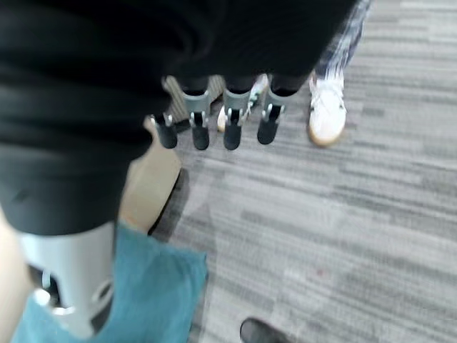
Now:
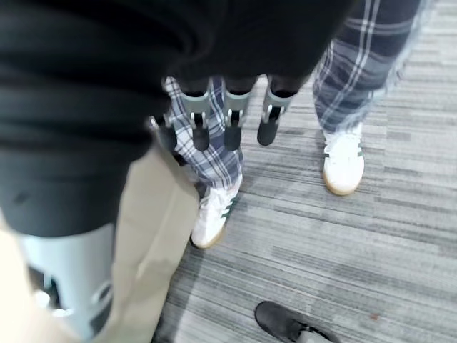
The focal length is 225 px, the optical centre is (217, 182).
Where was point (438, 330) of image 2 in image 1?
[378, 288]
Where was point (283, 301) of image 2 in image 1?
[244, 256]
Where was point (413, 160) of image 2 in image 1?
[382, 135]
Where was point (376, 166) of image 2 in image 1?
[347, 140]
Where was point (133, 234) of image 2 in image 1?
hidden
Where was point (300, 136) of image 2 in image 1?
hidden
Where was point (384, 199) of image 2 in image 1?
[348, 170]
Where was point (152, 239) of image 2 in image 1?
[126, 191]
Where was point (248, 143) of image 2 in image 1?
hidden
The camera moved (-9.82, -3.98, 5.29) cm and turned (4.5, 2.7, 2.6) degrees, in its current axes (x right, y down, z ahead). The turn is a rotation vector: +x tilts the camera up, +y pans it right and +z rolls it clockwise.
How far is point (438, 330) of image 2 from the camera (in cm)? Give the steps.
In image 1: (378, 288)
Lens distortion: too large to triangulate
Estimated depth ~ 42.8 cm
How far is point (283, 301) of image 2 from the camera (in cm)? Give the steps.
In image 1: (244, 256)
Lens distortion: small
With the camera's turn undone = (244, 256) rotated by (-4.5, -2.7, -2.6) degrees = (238, 275)
Parallax in x = 238 - 283 = -45 px
Pixels from centre = 238 - 217 = 21 px
Depth = (focal length * move right - pixels from centre * move ahead) / parallax = (225 * (-9.82) - 21 * 5.29) / (-45) = (-2209.5 - 111.09) / (-45) = -2320.59 / (-45) = 51.6 cm
